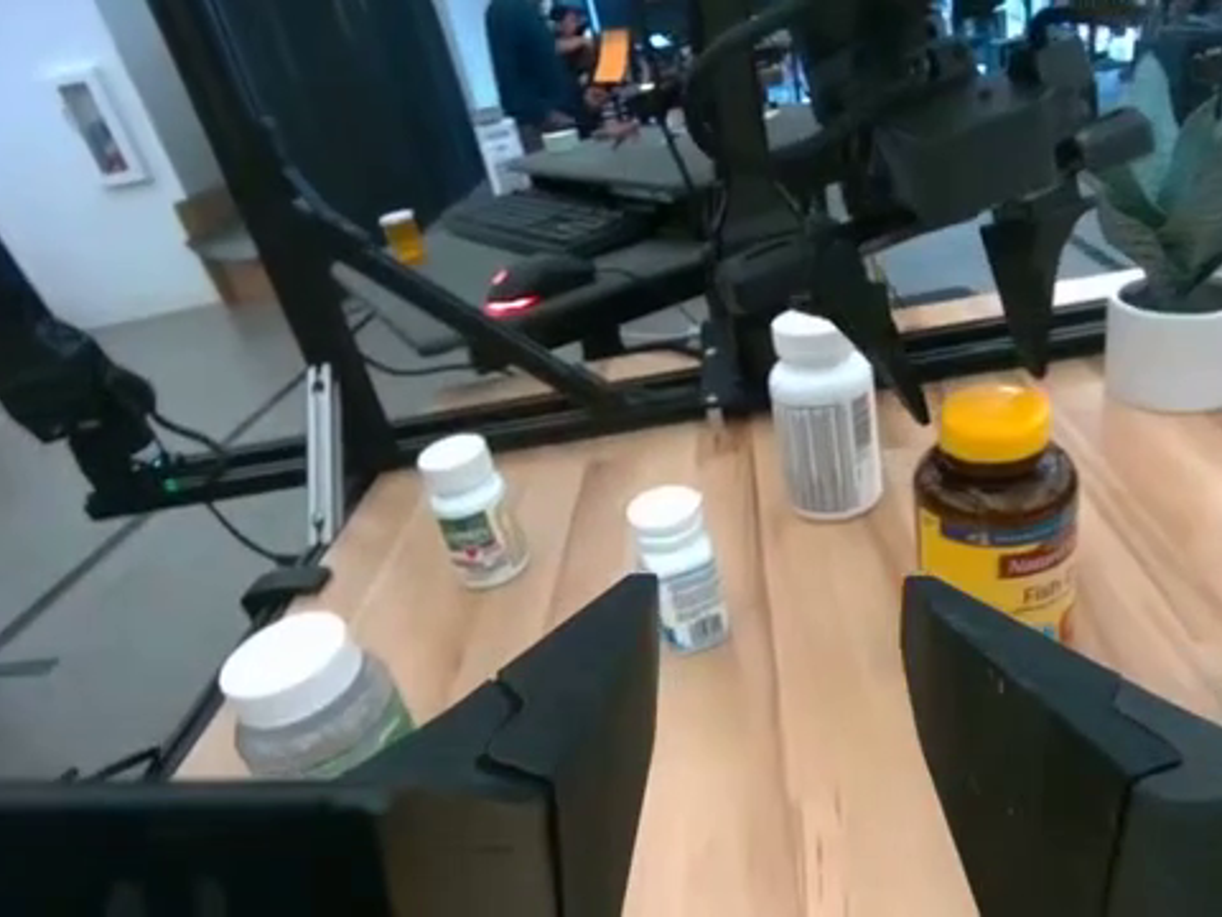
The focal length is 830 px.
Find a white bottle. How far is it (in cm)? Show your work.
Pixel: (823, 385)
Endpoints: (775, 419), (874, 409)
Apparent size = sqrt((874 - 775)^2 + (419 - 409)^2) = 100 px
Real size ≈ 6.1 cm
Distance = focal length * real size / apparent size = 830 * 6.1 / 100 = 50.6 cm
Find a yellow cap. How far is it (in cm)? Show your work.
Pixel: (999, 416)
Endpoints: (940, 424), (1050, 424)
Apparent size = 1050 - 940 = 110 px
Real size ≈ 4.5 cm
Distance = focal length * real size / apparent size = 830 * 4.5 / 110 = 34.0 cm
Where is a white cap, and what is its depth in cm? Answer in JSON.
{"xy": [291, 671], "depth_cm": 31.7}
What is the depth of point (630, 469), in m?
0.659
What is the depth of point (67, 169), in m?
4.581
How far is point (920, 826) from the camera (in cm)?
33.7
